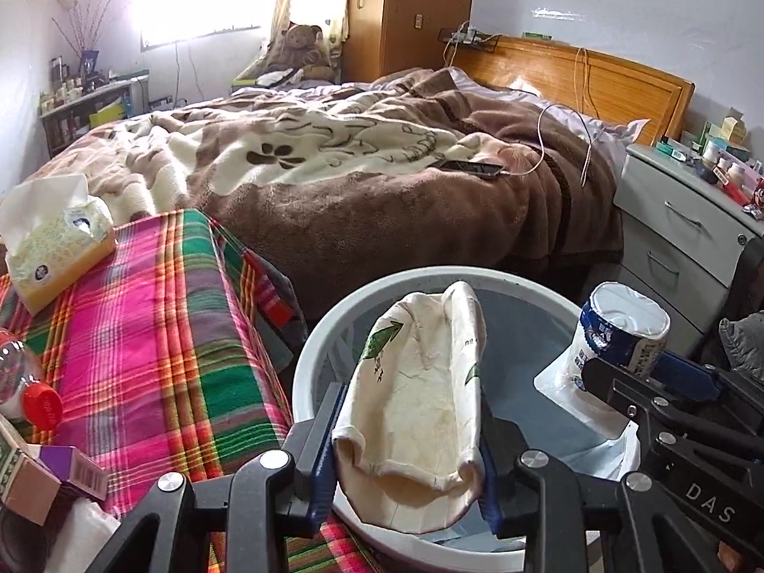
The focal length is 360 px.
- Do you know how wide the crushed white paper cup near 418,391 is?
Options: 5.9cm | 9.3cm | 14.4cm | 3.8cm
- 3.8cm
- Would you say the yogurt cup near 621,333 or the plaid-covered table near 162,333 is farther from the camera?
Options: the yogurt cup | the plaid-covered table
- the plaid-covered table
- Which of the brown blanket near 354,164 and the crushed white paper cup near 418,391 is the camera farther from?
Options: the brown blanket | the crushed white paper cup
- the brown blanket
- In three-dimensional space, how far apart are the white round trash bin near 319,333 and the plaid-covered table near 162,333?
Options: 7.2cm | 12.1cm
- 12.1cm
